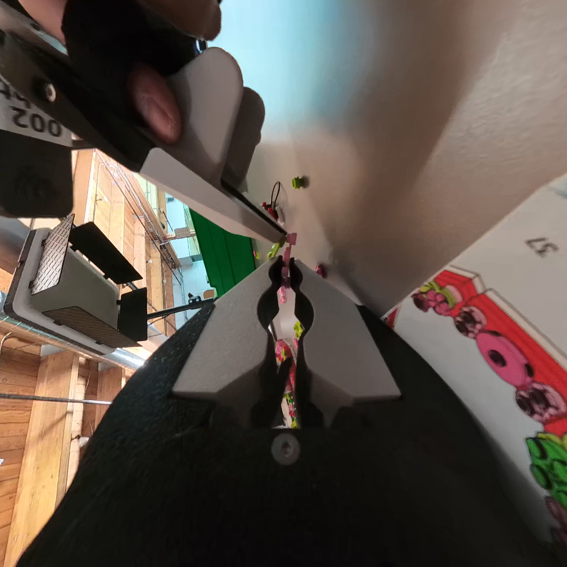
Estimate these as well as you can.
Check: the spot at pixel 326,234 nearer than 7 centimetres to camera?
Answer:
no
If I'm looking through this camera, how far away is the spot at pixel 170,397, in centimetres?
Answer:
The spot at pixel 170,397 sits about 6 centimetres away.
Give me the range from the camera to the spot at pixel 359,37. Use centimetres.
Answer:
About 7 centimetres from the camera.
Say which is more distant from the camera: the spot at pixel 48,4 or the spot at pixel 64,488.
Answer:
The spot at pixel 64,488 is farther.
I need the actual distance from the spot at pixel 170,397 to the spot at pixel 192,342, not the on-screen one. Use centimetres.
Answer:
Just about 2 centimetres.
